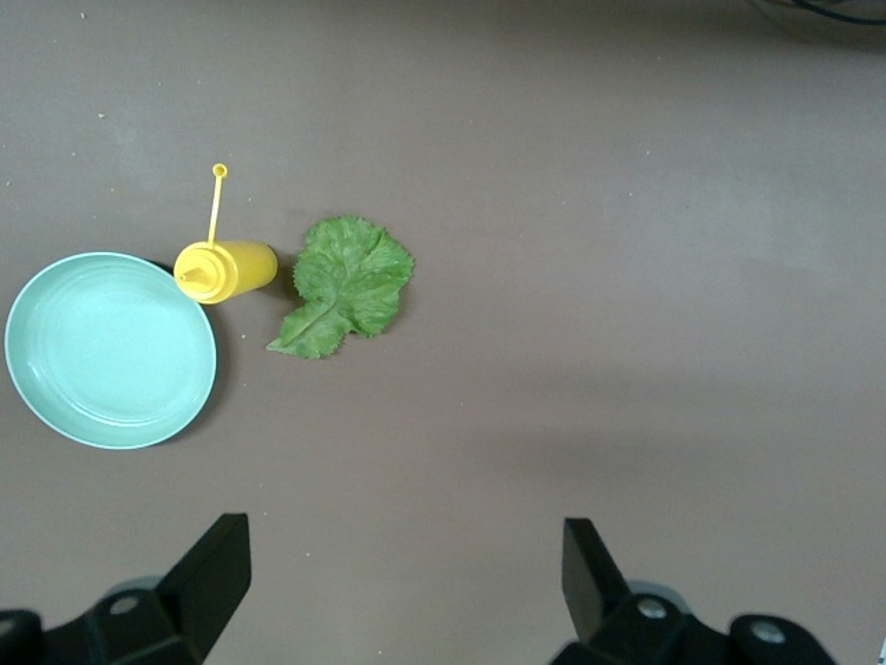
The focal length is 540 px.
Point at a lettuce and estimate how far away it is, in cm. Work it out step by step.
Location: (348, 284)
Edge pixels: (318, 357), (371, 223)
Apparent span = sqrt((371 - 318)^2 + (357 - 223)^2) = 144 px
True span ≈ 14.7 cm
Distance from the camera = focal length * true span / apparent span = 540 * 14.7 / 144 = 55.1 cm
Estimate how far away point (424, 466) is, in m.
0.587
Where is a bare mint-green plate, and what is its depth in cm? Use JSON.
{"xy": [111, 348], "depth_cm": 53.8}
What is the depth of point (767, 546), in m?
0.625
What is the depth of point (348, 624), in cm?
61.2
